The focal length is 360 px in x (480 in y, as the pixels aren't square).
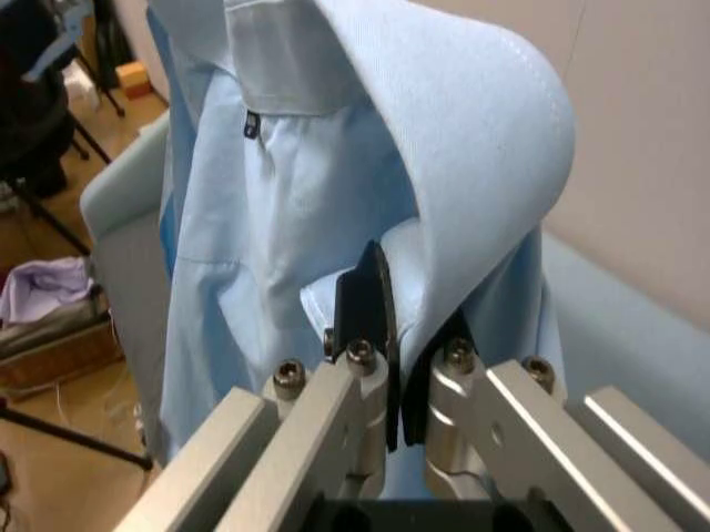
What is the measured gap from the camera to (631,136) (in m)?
0.59

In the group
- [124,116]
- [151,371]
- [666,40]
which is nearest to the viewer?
[666,40]

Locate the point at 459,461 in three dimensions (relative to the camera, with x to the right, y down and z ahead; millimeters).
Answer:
(29, 39, 96)

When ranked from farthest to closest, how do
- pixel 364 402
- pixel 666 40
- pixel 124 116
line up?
pixel 124 116 > pixel 666 40 > pixel 364 402

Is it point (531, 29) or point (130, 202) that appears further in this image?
point (130, 202)

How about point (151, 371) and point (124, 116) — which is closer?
point (151, 371)

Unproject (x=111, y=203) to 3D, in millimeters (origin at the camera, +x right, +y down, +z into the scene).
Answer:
(-835, -165, 1236)

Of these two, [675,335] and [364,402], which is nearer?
[364,402]

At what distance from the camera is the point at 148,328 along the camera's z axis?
3.229 ft

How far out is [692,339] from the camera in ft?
1.84

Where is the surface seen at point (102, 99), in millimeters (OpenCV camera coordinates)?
(-1924, -967, 2742)

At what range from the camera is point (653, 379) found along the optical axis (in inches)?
22.14

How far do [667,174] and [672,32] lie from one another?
0.524ft

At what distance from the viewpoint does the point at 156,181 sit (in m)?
1.30

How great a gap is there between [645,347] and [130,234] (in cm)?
142.1

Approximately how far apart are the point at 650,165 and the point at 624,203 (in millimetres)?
63

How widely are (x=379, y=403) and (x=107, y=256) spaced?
1.36 metres

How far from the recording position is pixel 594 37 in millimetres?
589

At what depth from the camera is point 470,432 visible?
0.09m

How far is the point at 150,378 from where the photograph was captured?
886mm

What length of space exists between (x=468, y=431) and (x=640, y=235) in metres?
0.73

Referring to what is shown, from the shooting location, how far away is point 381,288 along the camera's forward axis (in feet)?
0.38

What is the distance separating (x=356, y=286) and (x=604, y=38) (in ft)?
2.22
